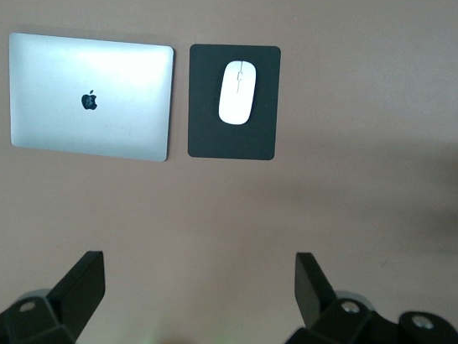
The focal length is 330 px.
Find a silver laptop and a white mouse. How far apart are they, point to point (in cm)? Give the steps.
Silver laptop: pixel (87, 96), depth ~ 60.2 cm
White mouse: pixel (240, 73), depth ~ 57.5 cm
Difference across the image ~ 28.4 cm
Depth difference = 60.2 - 57.5 = 2.7 cm
Total distance = sqrt(difference across the image**2 + depth difference**2) = sqrt(28.4**2 + 2.7**2) = 28.5 cm
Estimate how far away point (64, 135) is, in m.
0.619
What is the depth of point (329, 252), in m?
0.645
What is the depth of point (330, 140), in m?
0.607
